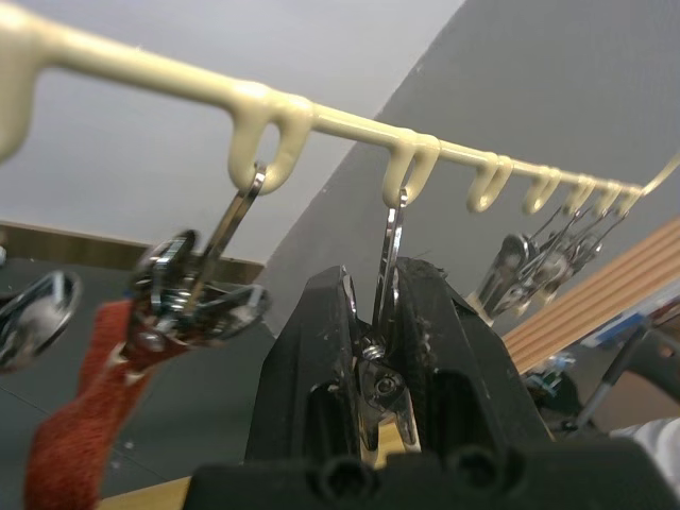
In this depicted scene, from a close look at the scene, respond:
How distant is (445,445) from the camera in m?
0.07

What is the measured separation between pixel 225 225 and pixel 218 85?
35mm

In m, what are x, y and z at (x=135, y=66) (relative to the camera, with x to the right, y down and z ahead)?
(-0.032, -0.029, 0.065)

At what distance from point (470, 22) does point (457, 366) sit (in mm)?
913

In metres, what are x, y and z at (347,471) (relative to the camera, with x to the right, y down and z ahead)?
(0.001, 0.026, 0.050)

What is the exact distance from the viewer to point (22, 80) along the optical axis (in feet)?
0.21

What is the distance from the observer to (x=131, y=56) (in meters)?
0.07

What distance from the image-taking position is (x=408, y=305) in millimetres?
78

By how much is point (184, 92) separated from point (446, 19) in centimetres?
91.9

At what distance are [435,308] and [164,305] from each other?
0.220 ft

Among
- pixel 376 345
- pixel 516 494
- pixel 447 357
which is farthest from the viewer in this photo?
pixel 376 345

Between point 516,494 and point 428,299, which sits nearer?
point 516,494

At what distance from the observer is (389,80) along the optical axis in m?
0.89

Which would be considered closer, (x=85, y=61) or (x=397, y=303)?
(x=85, y=61)

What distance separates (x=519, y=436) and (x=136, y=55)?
82mm

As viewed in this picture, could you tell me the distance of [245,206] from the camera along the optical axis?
9.5 cm

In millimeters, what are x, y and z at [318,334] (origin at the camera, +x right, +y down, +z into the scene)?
(-4, 14, 73)

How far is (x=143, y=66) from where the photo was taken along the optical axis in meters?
0.07

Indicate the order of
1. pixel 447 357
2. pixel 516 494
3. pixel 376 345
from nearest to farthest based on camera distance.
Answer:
pixel 516 494 → pixel 447 357 → pixel 376 345

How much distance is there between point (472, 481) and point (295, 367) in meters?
0.03

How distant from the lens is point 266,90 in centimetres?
7.9

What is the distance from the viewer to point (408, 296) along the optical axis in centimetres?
8.0
